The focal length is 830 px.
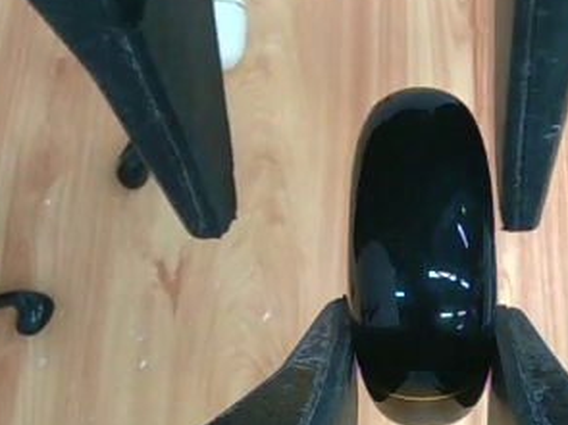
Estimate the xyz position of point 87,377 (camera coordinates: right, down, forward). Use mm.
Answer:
(-79, 69, 362)

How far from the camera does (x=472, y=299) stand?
0.12 metres

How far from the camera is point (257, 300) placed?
370 millimetres

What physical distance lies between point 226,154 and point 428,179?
39 millimetres

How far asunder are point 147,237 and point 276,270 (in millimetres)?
57

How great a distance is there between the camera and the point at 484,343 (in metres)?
0.12

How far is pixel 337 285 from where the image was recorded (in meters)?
0.37

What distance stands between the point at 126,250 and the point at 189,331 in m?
0.04

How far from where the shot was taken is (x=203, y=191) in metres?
0.13

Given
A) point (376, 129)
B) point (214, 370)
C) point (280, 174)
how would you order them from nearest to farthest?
1. point (376, 129)
2. point (214, 370)
3. point (280, 174)

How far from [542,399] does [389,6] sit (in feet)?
1.11

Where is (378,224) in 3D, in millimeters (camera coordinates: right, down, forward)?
(14, 2, 123)

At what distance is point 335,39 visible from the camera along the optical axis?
0.41m

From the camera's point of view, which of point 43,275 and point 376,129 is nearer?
point 376,129

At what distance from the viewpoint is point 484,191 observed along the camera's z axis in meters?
0.13

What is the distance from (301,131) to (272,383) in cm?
29.1

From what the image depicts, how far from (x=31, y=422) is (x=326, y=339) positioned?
263 mm

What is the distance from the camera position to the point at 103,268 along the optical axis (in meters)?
0.38

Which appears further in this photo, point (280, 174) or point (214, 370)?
point (280, 174)

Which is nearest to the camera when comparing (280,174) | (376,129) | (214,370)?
(376,129)

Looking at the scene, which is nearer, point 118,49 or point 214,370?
point 118,49

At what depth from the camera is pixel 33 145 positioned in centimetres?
39.0

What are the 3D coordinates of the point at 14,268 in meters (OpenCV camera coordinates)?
(-0.111, 0.024, 0.375)
